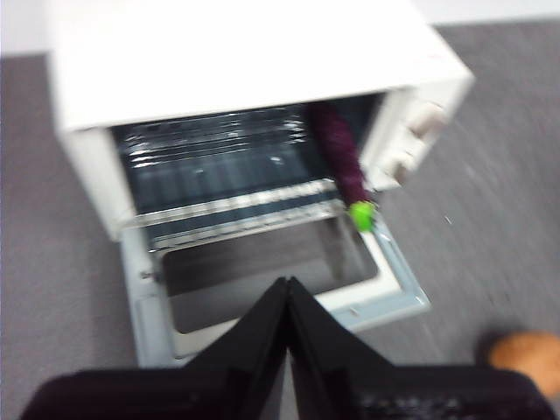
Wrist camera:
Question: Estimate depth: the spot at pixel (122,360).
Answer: 15.4 in.

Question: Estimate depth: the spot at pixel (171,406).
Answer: 2.0 in.

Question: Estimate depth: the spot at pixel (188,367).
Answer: 3.1 in.

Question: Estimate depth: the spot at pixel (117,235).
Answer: 16.3 in.

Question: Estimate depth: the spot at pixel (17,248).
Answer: 17.2 in.

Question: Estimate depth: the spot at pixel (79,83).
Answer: 12.0 in.

